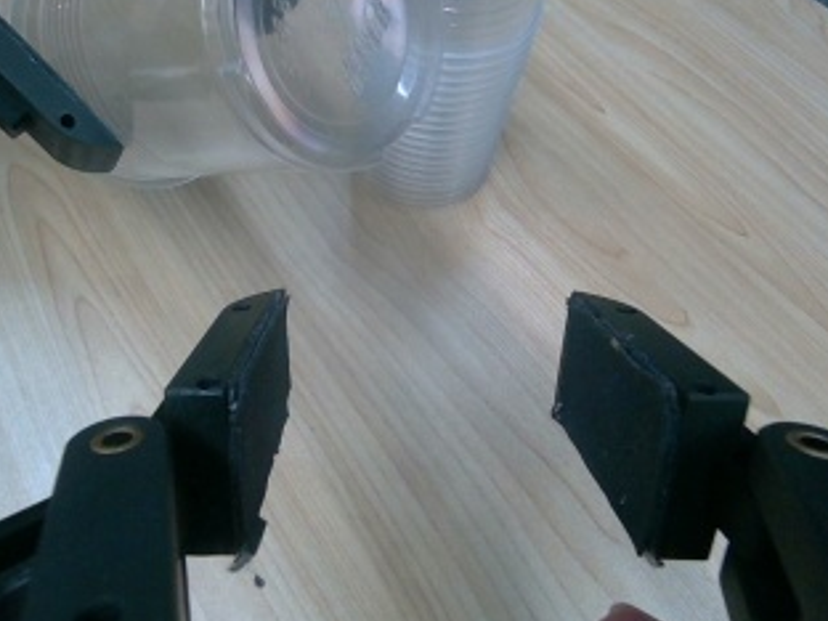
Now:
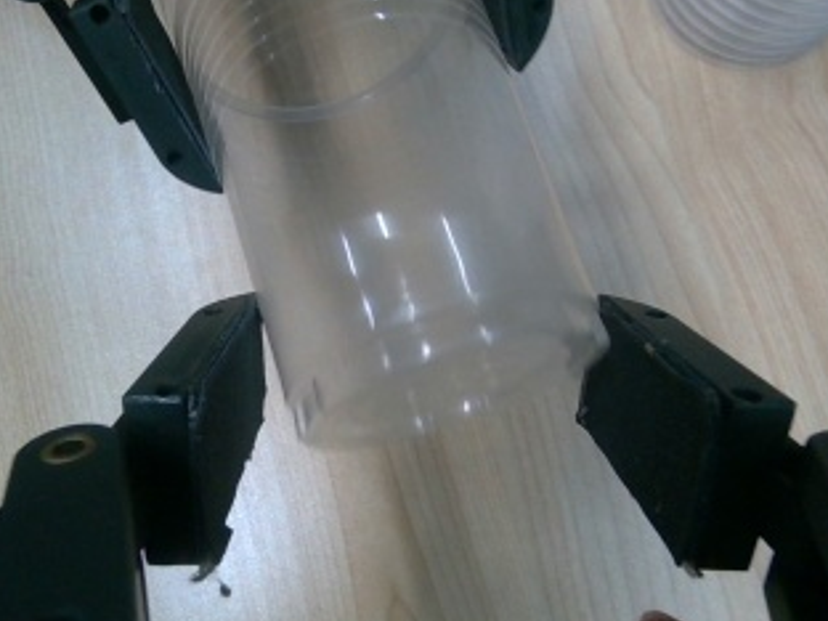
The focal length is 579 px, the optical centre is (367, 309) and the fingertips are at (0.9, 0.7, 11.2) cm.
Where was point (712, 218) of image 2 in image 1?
[458, 313]
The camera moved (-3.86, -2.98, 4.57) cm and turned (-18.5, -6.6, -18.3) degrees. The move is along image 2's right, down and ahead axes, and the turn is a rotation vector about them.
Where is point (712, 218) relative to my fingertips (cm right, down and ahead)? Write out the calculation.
Match in image 1: (458, 313)
Lens distortion: small
Corrected for the turn = (458, 313) rotated by (18.5, 6.6, 18.3) degrees = (558, 163)
Parallax in x = 558 − 712 = -154 px
Pixels from centre = 558 − 367 = 191 px
Depth = (focal length × move right − pixels from centre × move ahead) / parallax = (579 × (-3.86) − 191 × 4.57) / (-154) = (-2234.94 − 872.87) / (-154) = -3107.81 / (-154) = 20.2 cm
Right of the camera = (x − centre x) × depth / focal length = (712 − 367) × 20.2 / 579 = 12.0 cm
Down from the camera = (y − centre y) × depth / focal length = (218 − 309) × 20.2 / 579 = -3.2 cm
From the fingertips = (right, down, depth) − fingertips = (12.0, -3.2, 20.2) − (0.9, 0.7, 11.2) = (11.1, -3.9, 9.0) cm
Between the fingers? no
